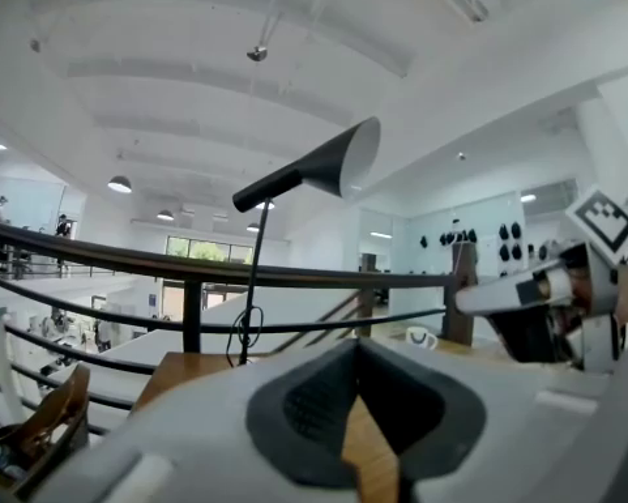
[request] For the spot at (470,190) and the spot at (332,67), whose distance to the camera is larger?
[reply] the spot at (470,190)
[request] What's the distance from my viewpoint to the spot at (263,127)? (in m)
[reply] roughly 3.82 m
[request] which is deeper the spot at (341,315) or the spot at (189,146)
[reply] the spot at (189,146)
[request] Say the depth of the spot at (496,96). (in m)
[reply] roughly 0.93 m
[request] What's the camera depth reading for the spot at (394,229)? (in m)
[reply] roughly 4.65 m
